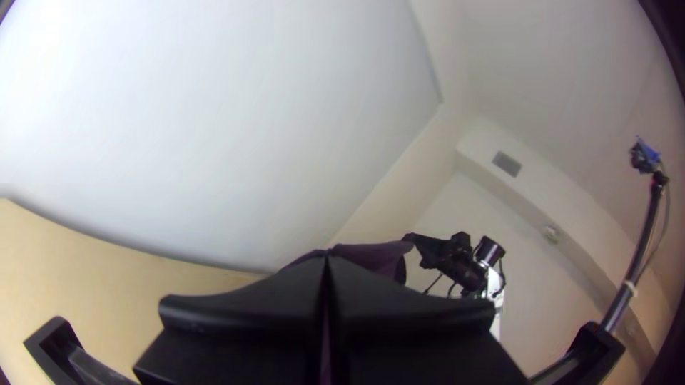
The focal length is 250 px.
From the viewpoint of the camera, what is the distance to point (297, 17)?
0.579 m

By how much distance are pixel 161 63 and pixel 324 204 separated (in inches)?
34.65

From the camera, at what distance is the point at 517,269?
5.446 ft

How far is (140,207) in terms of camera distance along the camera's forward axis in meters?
0.591

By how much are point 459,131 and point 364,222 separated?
1.068 metres

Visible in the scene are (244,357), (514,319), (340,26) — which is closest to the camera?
(244,357)

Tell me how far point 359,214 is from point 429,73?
86.7 cm

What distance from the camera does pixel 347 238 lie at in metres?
1.436

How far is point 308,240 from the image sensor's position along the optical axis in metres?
1.213

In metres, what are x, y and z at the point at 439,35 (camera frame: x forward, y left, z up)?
(0.958, -0.581, 0.827)

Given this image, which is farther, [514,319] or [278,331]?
[514,319]

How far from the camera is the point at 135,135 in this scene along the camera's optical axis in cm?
48.7

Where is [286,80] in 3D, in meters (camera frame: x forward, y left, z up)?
(0.688, 0.118, 0.356)

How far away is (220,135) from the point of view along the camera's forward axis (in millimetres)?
658

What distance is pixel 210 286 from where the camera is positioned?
68.3 centimetres

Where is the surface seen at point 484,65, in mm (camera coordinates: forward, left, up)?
(1165, -1021, 840)

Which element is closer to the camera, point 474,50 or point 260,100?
point 260,100

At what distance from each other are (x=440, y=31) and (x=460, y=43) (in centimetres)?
28.2

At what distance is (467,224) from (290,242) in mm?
1673

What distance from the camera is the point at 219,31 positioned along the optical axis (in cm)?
48.3

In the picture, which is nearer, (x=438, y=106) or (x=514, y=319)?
(x=438, y=106)

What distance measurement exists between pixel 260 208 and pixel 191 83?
0.524m

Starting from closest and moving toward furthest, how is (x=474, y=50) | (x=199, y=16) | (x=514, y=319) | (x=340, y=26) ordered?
(x=199, y=16)
(x=340, y=26)
(x=474, y=50)
(x=514, y=319)
